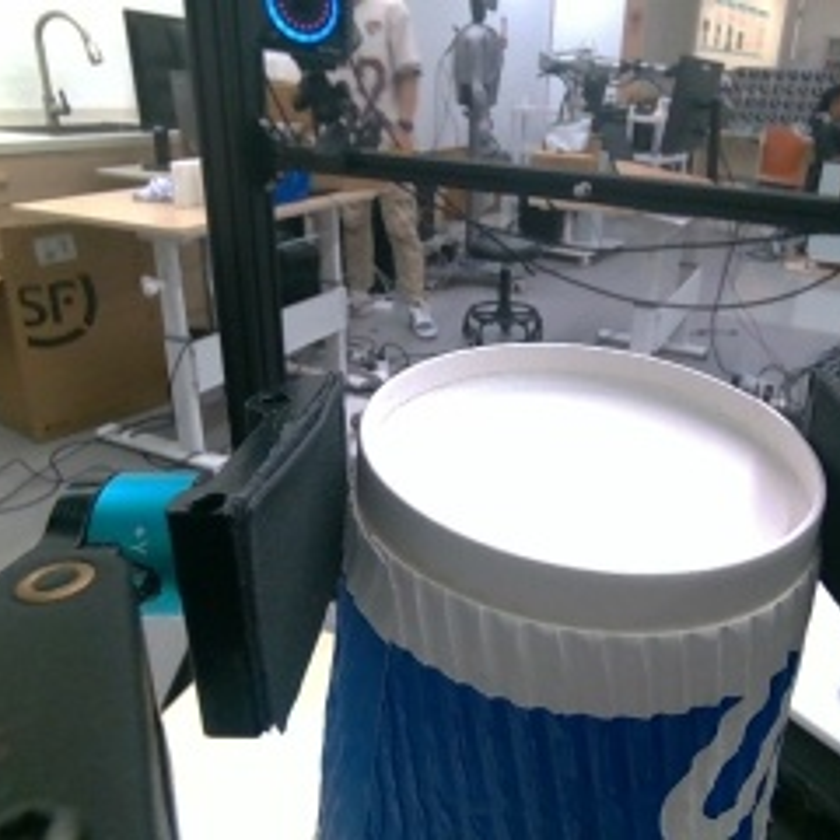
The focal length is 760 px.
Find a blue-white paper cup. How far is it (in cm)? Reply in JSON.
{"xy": [582, 582], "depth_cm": 7.6}
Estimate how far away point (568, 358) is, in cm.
12.5
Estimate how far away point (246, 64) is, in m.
1.127
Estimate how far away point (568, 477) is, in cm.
9.4
